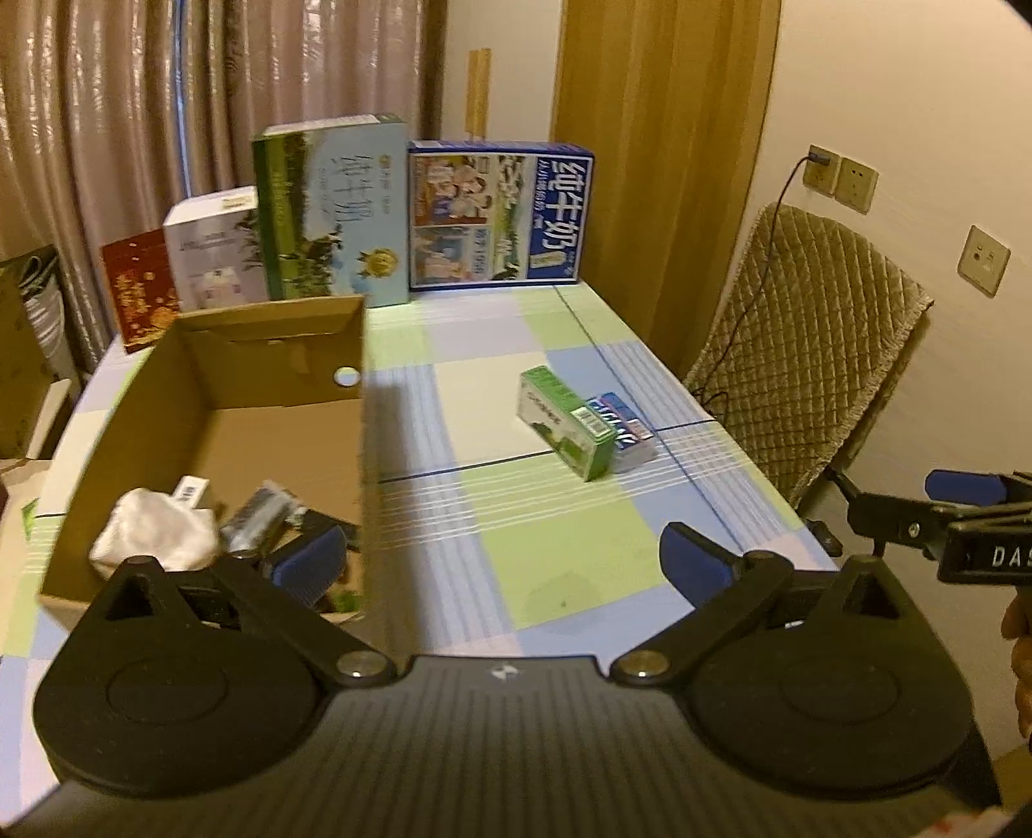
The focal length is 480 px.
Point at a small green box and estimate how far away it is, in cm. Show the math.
Position in the image: (568, 423)
Endpoints: (520, 380), (609, 465)
Span in pixels = sqrt((609 - 520)^2 + (465 - 380)^2) = 123 px
True span ≈ 12.3 cm
Depth = focal length * true span / span in pixels = 480 * 12.3 / 123 = 48.0 cm
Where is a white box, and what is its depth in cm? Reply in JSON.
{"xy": [213, 252], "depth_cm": 53.2}
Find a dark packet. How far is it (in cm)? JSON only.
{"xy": [258, 516], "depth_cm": 36.0}
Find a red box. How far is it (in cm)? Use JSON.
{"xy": [139, 291], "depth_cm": 51.7}
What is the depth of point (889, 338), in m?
0.604
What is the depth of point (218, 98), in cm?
100.6
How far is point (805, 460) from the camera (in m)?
0.800
